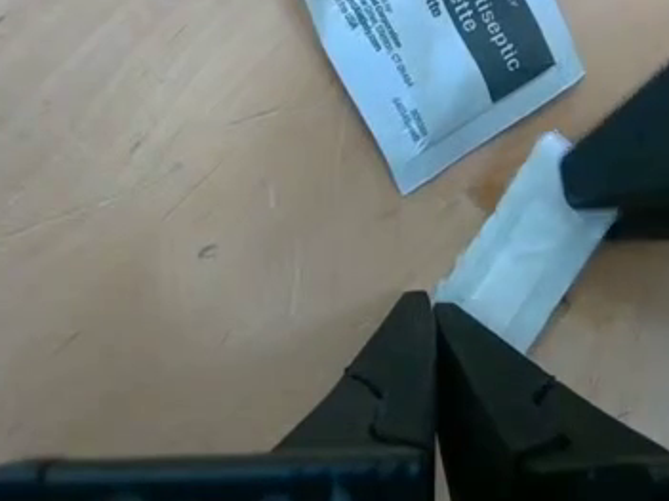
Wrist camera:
How far is the spot at (x=338, y=46) from me, looking through this camera? No need to be exact. Spell it out. Answer: eleven centimetres
What's the range from the camera to the packet near (x=429, y=20)? No need to be exact. Spell it out. Answer: eleven centimetres
depth from camera for the spot at (x=294, y=400)
No need to be exact. Spell it out. Answer: eleven centimetres
Find the distance between the spot at (x=405, y=113) and the camera. No need to be exact. Spell it out. Answer: eleven centimetres
Range to the spot at (x=340, y=261)? No need to be exact. Spell it out. Answer: eleven centimetres
Depth of the spot at (x=422, y=328) from the viewer? No need to be exact. Spell it out. Answer: nine centimetres
Measure the packet near (x=429, y=20) to the spot at (x=405, y=113), straight line. No need to be exact. Spell it out. Answer: two centimetres
what depth is the spot at (x=668, y=185) at
No need to be exact. Spell it out. Answer: ten centimetres
